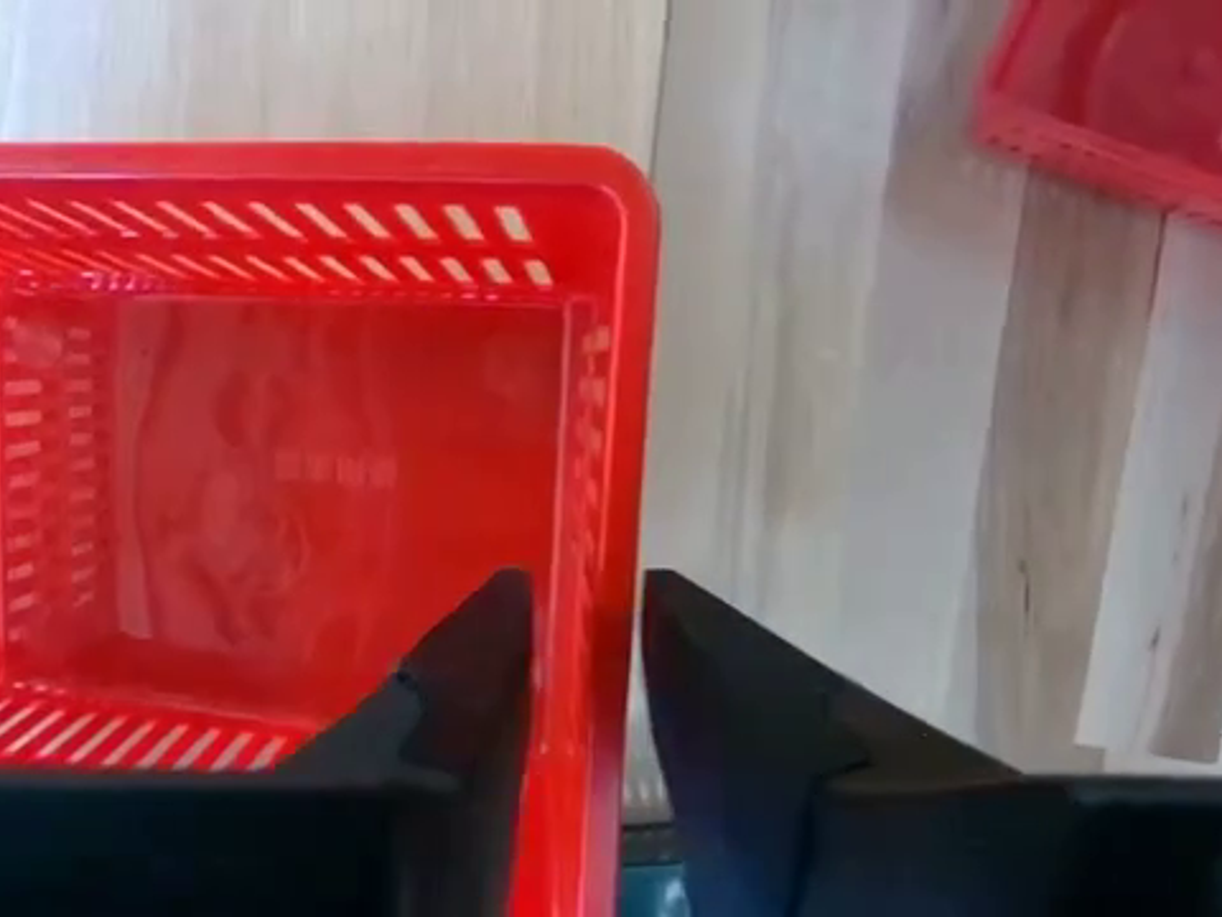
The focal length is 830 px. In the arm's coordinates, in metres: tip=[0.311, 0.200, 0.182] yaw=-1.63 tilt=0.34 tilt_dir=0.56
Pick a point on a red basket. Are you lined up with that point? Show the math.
Red basket: pixel (1162, 98)
Going straight down, the gripper lands at: (601, 610)
Gap right in the picture ≈ 0.154 m
Gap up in the picture ≈ 0.123 m
Picture right, in the arm's axes = (cos(yaw), sin(yaw)) = (cos(-1.63), sin(-1.63)) = (-0.059, -0.998)
Picture up, in the arm's axes = (-sin(yaw), cos(yaw)) = (0.998, -0.059)
Move = gap right × picture right + gap up × picture up = 0.154 × (-0.059, -0.998) + 0.123 × (0.998, -0.059) = (0.114, -0.161) m
Target = tip + move = (0.311, 0.200) + (0.114, -0.161) = (0.425, 0.039) m
Length of the move = √(0.114² + (-0.161)²) = 0.197 m
Lined up (within 0.02 m)? 0.197 ≥ 0.02, so no
